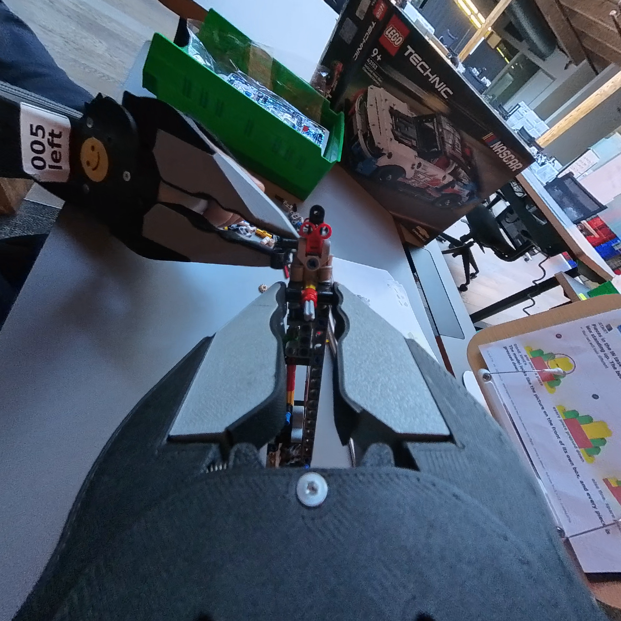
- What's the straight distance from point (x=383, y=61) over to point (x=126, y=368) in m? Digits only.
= 0.665
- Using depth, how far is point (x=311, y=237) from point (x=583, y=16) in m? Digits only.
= 8.672
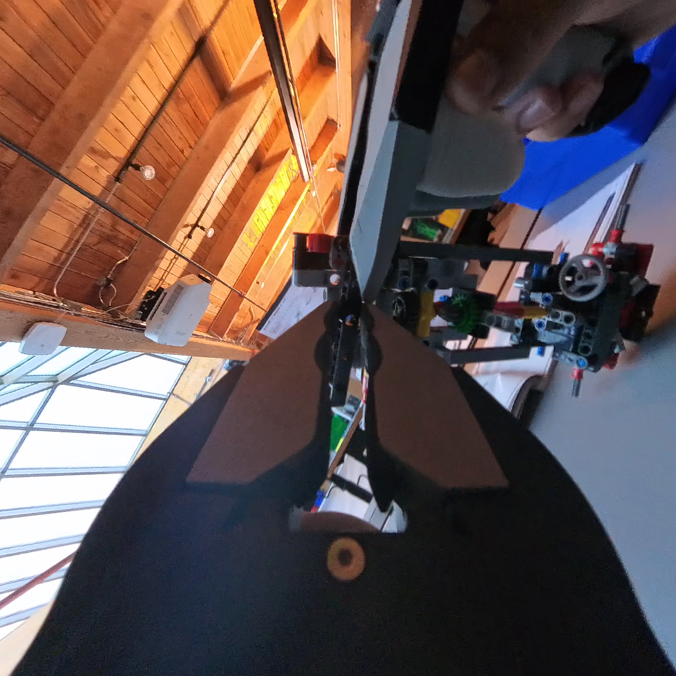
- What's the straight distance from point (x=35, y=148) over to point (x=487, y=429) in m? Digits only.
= 3.241
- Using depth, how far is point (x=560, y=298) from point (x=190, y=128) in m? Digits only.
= 4.177
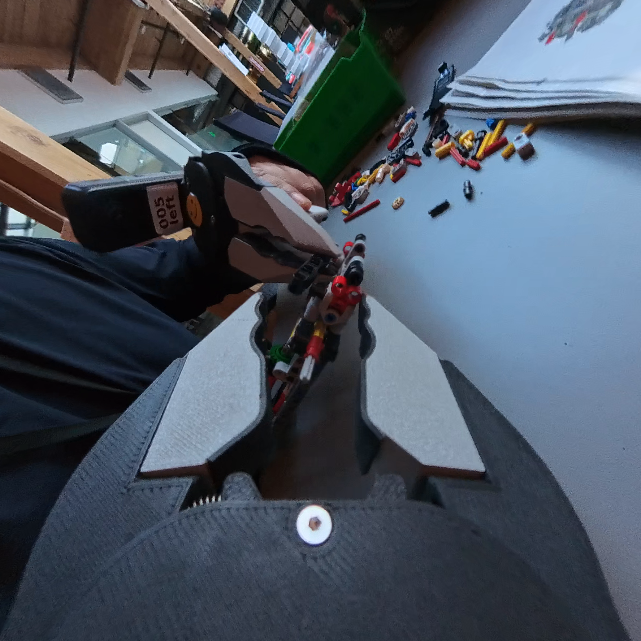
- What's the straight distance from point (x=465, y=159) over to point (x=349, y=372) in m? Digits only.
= 0.196
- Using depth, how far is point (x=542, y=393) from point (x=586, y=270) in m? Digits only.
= 0.060
